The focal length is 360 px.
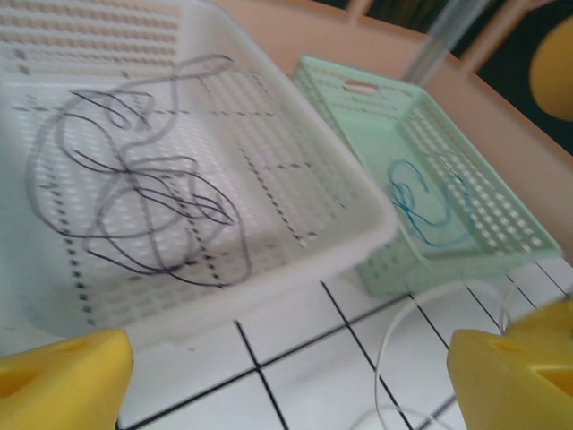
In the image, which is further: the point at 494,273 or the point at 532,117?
the point at 532,117

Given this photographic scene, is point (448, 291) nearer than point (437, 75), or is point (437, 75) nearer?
point (448, 291)

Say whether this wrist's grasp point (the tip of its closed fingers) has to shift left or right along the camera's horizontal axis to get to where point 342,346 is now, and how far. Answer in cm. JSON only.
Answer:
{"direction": "right", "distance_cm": 4.9}

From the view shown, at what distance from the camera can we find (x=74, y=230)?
10.65 inches

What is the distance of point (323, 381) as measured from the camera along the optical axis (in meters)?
0.284

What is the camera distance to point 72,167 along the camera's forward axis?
306mm

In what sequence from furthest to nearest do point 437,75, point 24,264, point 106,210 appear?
point 437,75 → point 106,210 → point 24,264

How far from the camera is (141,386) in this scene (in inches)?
9.03

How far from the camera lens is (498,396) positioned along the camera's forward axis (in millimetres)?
74

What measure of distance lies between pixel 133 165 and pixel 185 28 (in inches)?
7.04

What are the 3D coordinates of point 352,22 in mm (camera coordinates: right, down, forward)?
(119, -342, 620)

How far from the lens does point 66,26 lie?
334 mm

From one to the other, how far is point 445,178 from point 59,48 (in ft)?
1.719

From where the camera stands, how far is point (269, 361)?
275mm

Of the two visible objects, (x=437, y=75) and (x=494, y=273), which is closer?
(x=494, y=273)

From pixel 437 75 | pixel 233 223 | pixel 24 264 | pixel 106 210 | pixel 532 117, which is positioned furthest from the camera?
pixel 437 75

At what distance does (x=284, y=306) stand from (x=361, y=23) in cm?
55.1

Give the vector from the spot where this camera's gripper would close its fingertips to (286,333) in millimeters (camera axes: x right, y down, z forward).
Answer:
(0, 64, 203)

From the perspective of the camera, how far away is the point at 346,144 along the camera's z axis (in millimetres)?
384

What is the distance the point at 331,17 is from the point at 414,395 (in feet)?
1.860

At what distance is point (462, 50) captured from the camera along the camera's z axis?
0.733 meters

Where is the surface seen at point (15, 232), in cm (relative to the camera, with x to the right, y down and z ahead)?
(-18.7, 1.1, 24.4)

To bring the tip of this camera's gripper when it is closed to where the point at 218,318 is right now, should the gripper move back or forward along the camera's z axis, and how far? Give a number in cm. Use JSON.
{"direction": "forward", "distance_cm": 7.9}

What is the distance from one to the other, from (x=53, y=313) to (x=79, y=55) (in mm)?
268

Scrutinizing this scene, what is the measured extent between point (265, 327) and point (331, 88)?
37.4 cm

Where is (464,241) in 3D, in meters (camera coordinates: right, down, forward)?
(0.252, 0.034, 0.495)

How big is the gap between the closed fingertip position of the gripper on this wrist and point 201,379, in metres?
0.183
